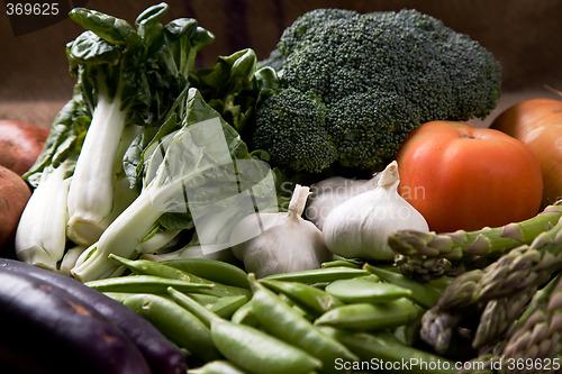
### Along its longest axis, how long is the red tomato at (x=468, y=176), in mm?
Around 78 millimetres, longest side.

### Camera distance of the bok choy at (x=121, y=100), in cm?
The bok choy at (x=121, y=100) sits about 46.5 centimetres away.

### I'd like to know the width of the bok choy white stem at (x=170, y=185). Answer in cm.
5.8 centimetres wide.

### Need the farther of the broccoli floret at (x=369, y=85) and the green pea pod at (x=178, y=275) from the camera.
The farther one is the broccoli floret.

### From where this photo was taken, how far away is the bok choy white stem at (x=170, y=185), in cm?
The depth is 42.1 centimetres.

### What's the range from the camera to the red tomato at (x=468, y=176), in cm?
I'd say 44.4 centimetres.

